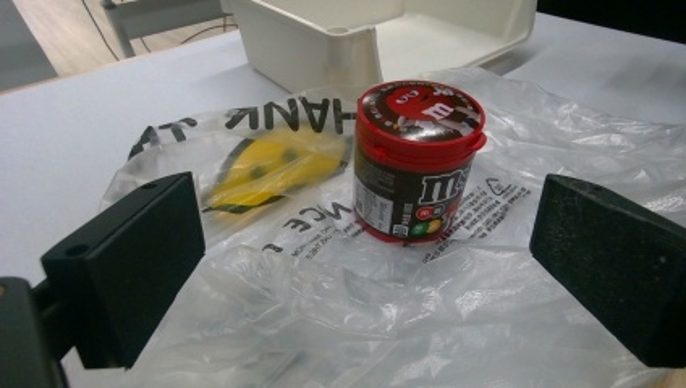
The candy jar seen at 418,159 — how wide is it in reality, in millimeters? 58
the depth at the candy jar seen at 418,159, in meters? 0.164
